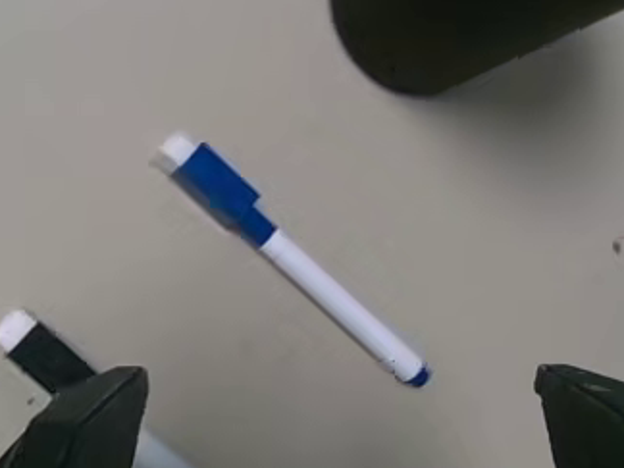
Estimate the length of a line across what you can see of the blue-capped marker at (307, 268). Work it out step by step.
True span ≈ 10.6 cm
Endpoints: (166, 140), (429, 378)
Span in pixels = √((429 − 166)² + (378 − 140)²) = 355 px
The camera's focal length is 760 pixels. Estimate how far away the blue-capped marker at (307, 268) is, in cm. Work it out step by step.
Depth = focal length × true span / span in pixels = 760 × 10.6 / 355 = 22.7 cm
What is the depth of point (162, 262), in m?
0.21
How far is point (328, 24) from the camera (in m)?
0.23
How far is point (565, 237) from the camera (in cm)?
26.3
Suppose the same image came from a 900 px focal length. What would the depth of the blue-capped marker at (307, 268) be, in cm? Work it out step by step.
Depth = focal length × true span / span in pixels = 900 × 10.6 / 355 = 26.9 cm
